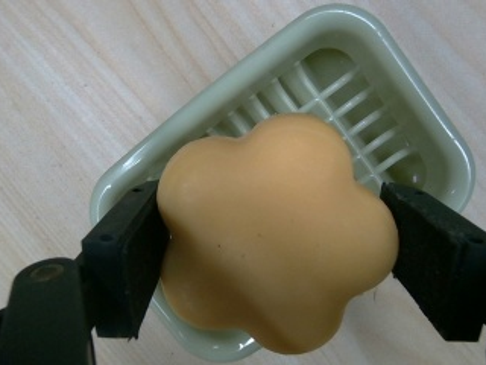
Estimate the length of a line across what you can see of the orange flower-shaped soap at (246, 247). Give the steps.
True size ≈ 6.0 cm
Endpoints: (162, 273), (383, 205)
Apparent size = √((383 − 162)² + (273 − 205)²) = 231 px
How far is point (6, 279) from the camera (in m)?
0.160
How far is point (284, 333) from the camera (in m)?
0.080
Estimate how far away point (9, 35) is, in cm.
14.6
